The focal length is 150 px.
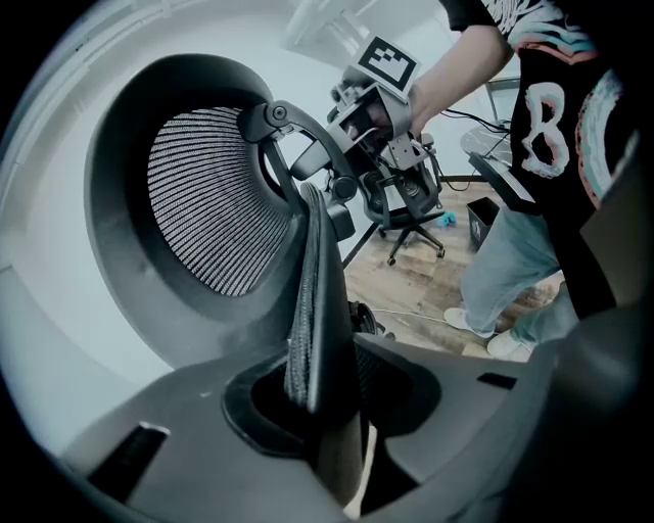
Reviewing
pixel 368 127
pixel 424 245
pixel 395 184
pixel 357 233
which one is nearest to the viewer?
pixel 368 127

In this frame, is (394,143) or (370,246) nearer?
(394,143)

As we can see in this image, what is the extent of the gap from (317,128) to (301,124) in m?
0.019

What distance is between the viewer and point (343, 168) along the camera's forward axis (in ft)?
0.610

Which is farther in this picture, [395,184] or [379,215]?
[379,215]

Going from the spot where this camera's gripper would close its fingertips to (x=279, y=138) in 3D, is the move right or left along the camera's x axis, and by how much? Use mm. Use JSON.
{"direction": "left", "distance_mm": 66}

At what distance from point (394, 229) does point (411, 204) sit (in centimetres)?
20.0

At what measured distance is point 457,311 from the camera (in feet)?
2.297

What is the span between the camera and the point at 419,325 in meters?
0.799

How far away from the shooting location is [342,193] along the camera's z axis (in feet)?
0.665

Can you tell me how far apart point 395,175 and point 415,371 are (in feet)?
2.942

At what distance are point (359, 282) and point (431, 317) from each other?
2.045ft

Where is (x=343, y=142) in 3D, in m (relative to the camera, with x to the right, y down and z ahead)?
(0.021, -0.142, 0.159)

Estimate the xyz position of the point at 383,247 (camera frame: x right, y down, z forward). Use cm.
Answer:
(52.1, -11.4, 135.3)

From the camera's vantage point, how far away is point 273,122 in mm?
136

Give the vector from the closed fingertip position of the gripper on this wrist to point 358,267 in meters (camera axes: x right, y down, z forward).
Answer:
(0.282, 0.010, 1.283)

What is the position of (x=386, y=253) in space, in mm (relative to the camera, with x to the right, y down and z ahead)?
(526, -56, 1293)

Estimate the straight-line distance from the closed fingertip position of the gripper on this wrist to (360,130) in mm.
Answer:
215

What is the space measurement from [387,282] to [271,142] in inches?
44.95

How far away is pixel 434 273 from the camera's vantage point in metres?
0.930

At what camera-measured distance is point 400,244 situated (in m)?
1.142

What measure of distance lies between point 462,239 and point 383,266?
65.2cm

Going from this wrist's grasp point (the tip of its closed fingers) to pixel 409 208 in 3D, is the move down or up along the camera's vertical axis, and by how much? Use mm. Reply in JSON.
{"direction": "up", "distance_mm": 343}

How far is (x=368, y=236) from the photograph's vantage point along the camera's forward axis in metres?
1.539

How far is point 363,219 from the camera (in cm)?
146.9

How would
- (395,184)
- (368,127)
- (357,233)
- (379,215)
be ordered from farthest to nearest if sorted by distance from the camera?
1. (357,233)
2. (379,215)
3. (395,184)
4. (368,127)

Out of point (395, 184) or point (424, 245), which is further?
point (424, 245)
